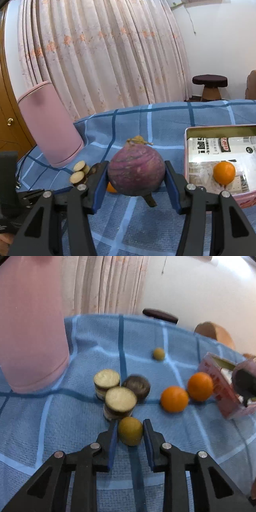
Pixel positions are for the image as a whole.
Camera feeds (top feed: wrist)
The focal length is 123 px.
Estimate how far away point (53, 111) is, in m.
0.259
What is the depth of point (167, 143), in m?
0.270
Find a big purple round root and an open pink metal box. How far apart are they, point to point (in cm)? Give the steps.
Big purple round root: at (136, 172), depth ≈ 8.6 cm
Open pink metal box: at (239, 129), depth ≈ 18.5 cm
Difference across the image ≈ 21.8 cm
Depth difference = 18.5 - 8.6 = 9.9 cm
Distance = √(difference across the image² + depth difference²) = √(21.8² + 9.9²) = 23.9 cm
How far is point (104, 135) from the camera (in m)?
0.346
